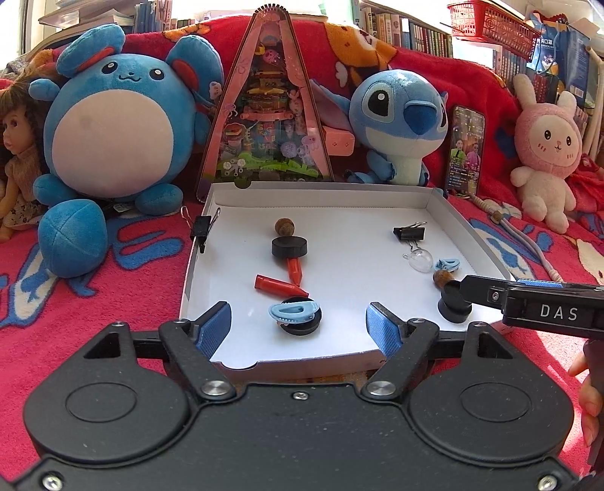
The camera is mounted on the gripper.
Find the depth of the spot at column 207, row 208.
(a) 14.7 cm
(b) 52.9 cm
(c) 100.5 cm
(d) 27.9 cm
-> d
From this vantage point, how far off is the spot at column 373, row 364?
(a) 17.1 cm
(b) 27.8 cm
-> a
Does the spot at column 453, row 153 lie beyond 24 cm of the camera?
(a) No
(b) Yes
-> b
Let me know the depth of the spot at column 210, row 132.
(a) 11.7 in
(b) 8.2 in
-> a
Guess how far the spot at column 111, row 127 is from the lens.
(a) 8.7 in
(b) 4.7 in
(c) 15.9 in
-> a
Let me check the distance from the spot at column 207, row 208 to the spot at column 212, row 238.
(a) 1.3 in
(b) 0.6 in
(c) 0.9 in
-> a
